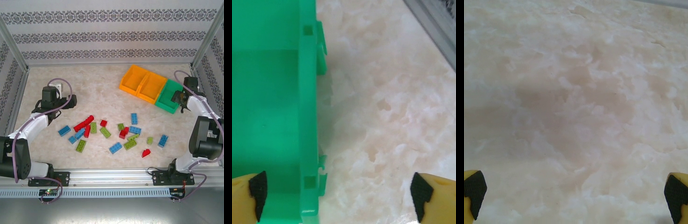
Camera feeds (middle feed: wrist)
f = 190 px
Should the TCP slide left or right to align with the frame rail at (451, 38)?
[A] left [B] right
[B] right
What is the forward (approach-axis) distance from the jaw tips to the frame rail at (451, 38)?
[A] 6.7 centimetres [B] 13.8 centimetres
[B] 13.8 centimetres
